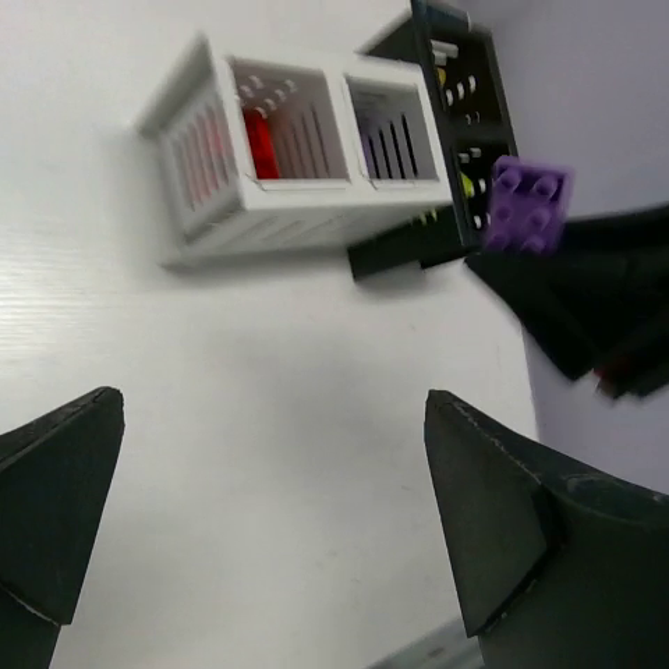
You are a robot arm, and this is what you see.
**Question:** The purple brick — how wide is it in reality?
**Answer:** 35 mm

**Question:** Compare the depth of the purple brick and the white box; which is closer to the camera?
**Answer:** The purple brick

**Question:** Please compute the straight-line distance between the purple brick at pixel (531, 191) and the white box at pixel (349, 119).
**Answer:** 154 mm

